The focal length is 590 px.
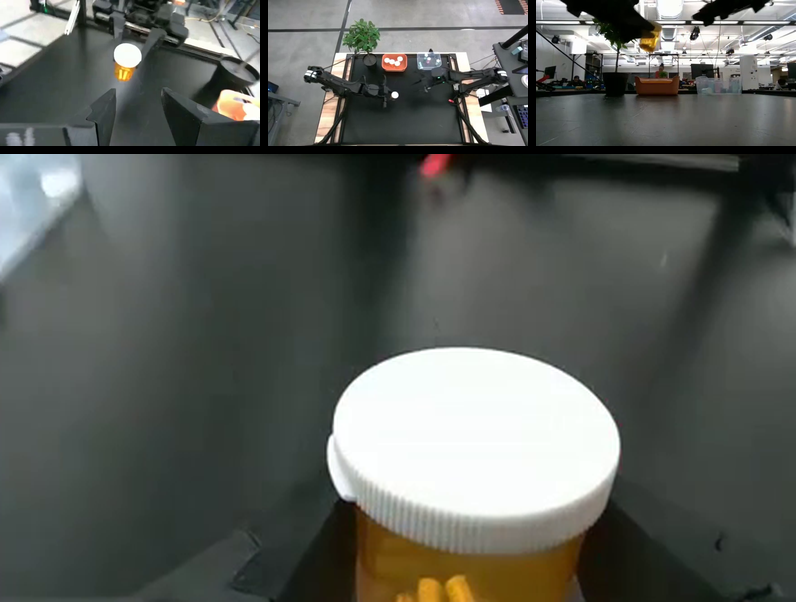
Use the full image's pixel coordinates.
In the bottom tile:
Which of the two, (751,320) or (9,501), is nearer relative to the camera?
(9,501)

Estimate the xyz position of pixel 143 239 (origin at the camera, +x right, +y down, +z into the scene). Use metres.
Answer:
(-0.182, -0.099, 0.422)

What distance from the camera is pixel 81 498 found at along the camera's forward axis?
0.911 feet

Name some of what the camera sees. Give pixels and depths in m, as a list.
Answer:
- white cap (473, 449): 0.085 m

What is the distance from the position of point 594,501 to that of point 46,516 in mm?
272

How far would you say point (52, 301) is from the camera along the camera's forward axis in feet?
1.214

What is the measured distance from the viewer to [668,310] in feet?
1.337

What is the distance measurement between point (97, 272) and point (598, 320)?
338mm

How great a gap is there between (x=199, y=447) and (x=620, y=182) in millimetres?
442

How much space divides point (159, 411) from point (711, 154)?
0.547m

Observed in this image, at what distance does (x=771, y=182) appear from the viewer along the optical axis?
0.531m

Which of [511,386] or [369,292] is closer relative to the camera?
[511,386]

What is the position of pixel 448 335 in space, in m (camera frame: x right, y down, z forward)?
(0.033, -0.027, 0.374)

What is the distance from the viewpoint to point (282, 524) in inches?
2.99

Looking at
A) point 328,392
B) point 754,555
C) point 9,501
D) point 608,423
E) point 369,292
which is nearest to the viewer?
point 754,555

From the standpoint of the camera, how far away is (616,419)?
334mm

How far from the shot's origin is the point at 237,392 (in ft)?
1.078

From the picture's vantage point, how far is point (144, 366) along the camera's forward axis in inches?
13.31
